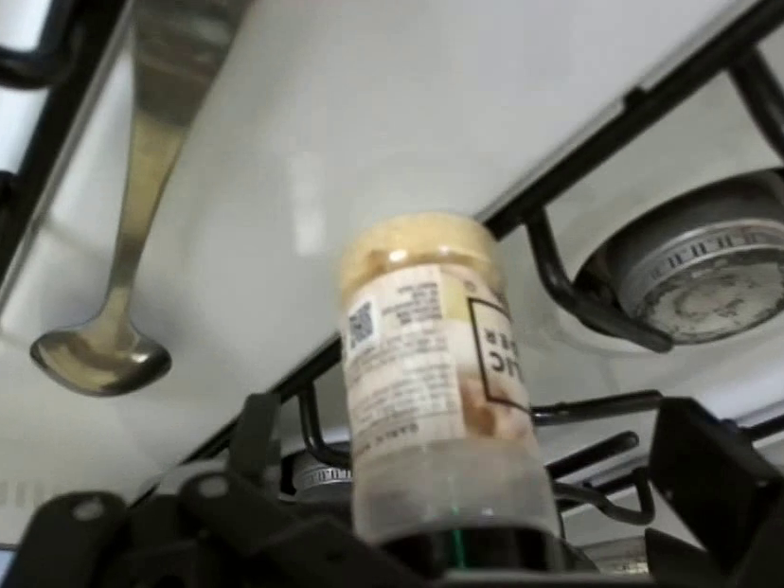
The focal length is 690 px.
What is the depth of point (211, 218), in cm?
17.8
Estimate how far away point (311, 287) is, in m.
0.21
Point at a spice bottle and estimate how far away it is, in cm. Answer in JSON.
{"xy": [446, 462], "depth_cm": 14.6}
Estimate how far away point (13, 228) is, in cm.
17.6
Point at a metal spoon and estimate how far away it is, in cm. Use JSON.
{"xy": [101, 358], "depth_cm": 21.3}
